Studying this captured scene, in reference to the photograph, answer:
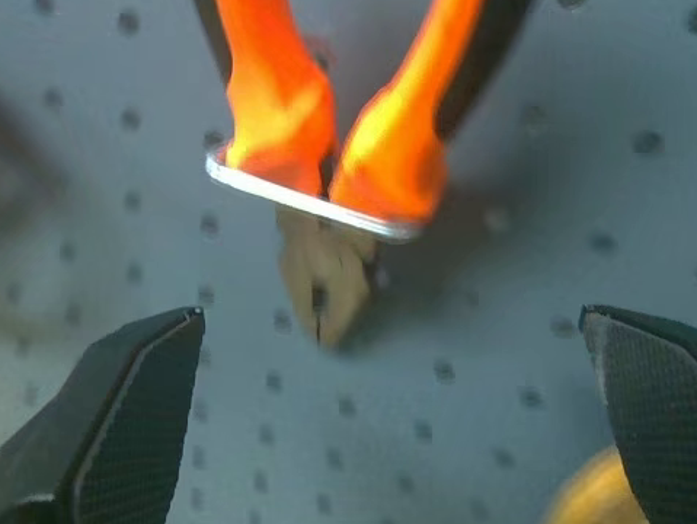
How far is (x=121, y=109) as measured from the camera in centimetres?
14.7

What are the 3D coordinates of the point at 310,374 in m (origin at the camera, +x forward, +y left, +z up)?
(0.170, 0.011, -0.034)

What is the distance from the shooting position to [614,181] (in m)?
0.124

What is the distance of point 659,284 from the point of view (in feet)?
0.434

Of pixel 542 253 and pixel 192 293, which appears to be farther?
pixel 192 293

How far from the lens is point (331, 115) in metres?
0.111

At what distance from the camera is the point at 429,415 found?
6.54 inches

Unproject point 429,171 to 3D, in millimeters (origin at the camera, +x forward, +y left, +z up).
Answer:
(107, -15, 17)

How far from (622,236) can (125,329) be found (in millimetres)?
106

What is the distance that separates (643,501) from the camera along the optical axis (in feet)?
0.282

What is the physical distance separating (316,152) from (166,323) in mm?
46

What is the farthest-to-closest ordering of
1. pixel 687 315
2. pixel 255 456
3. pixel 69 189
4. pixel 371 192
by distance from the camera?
pixel 255 456 → pixel 69 189 → pixel 687 315 → pixel 371 192

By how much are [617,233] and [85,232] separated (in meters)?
0.144

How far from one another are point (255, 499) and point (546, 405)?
110mm

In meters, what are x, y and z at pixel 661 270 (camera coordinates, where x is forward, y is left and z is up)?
(0.131, -0.071, -0.002)

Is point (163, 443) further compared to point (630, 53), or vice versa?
point (630, 53)

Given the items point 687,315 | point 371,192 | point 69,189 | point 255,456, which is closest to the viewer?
point 371,192

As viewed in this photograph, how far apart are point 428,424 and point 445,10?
12.1 cm

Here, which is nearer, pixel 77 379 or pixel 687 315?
pixel 77 379

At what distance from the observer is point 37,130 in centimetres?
15.7

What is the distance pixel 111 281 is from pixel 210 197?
48 millimetres

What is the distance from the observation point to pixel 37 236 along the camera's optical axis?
0.174 meters

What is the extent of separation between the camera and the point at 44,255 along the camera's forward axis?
0.578 feet
